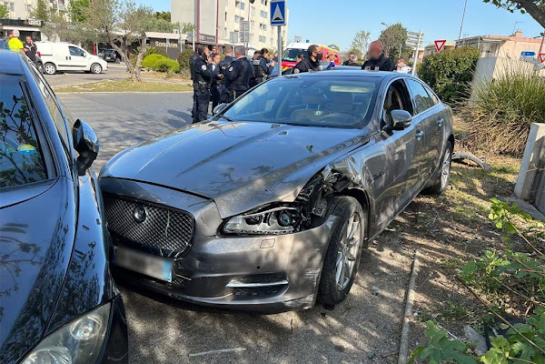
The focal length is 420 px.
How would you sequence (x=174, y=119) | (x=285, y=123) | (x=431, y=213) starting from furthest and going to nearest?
(x=174, y=119) → (x=431, y=213) → (x=285, y=123)

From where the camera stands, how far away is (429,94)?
5426 mm

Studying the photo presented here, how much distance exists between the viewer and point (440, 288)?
3350 millimetres

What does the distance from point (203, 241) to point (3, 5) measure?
76.8 metres

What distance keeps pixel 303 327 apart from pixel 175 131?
81.9 inches

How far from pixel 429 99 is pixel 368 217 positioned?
106 inches

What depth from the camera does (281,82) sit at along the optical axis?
452cm

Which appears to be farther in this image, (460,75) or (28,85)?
(460,75)

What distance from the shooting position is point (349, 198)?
9.57ft

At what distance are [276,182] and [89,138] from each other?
3.93 feet

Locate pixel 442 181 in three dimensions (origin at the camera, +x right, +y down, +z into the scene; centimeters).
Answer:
(230, -1, 566)

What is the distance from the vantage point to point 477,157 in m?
7.66

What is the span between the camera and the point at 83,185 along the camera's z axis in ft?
7.59

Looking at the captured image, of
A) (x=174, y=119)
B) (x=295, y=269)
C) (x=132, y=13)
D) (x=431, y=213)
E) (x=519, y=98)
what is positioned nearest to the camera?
(x=295, y=269)

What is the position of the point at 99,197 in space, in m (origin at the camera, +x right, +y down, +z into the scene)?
(-0.99, 0.09, 2.40)

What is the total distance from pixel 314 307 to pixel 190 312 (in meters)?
0.87

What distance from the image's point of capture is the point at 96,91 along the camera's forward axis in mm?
16344

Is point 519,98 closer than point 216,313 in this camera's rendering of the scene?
No

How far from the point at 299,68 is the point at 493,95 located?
4.20m

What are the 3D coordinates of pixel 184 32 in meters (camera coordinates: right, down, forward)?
(-13.72, -23.39, 65.69)

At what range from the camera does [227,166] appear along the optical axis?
2.82m

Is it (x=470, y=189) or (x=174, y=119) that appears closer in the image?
(x=470, y=189)

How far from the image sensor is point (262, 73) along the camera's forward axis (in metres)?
12.5
